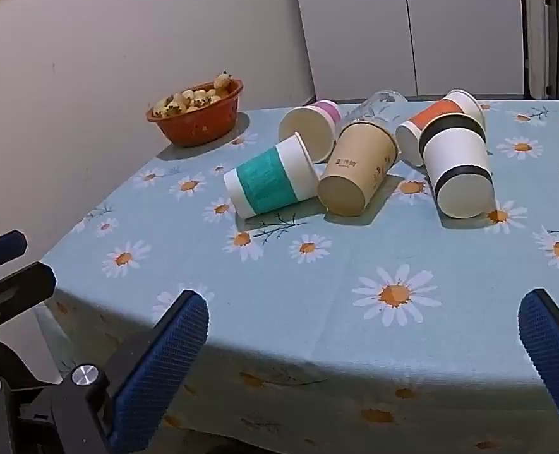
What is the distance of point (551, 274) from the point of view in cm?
24.3

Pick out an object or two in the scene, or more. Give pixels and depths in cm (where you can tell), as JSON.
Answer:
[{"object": "floral tablecloth", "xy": [397, 325], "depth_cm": 25.9}, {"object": "clear glass", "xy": [378, 105]}, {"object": "brown cup", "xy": [356, 168], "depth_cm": 35.6}, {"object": "orange cup", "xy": [421, 125], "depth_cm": 39.4}, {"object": "teal-sleeved cup", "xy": [274, 177], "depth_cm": 38.6}, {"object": "pink-rimmed cup", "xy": [310, 129]}]

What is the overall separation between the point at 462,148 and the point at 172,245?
0.315 m

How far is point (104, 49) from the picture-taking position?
80.1 cm

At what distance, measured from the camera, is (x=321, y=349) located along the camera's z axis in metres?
0.262

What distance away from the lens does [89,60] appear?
2.524ft

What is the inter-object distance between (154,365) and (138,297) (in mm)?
295

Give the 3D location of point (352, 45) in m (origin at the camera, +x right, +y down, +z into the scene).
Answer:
(0.313, -0.833, 1.617)

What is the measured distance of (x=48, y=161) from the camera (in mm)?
718

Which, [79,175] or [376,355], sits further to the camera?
[79,175]

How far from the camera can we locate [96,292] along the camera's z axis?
384 millimetres

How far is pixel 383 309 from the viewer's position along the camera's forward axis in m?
0.276

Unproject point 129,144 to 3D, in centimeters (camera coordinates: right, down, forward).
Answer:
(-39.2, -19.8, 92.6)

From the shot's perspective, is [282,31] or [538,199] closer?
[538,199]

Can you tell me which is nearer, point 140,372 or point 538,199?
point 140,372

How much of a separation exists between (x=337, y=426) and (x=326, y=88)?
173.9 centimetres

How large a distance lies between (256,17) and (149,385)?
1546 millimetres

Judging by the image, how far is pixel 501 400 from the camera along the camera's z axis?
0.663 feet
